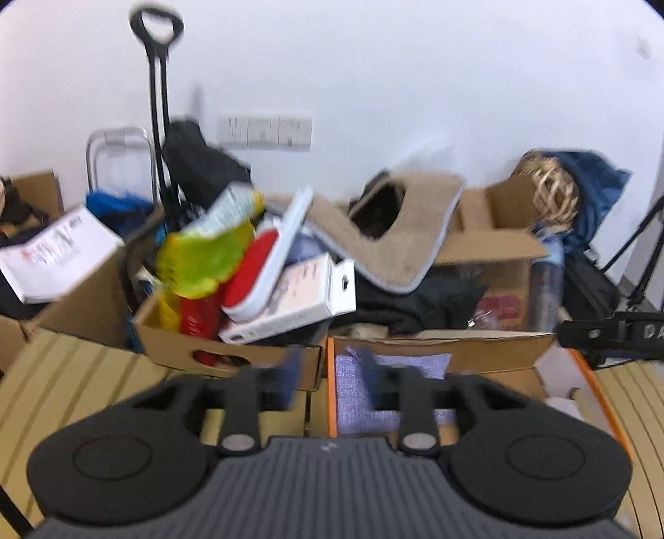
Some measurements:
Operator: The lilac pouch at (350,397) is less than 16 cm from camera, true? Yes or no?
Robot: No
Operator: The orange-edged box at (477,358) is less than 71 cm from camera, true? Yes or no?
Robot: Yes
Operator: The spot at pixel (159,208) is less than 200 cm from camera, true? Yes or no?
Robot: Yes
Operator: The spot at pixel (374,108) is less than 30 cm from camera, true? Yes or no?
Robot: No
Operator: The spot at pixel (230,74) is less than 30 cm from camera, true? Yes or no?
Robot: No
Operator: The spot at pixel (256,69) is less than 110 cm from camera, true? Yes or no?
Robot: Yes
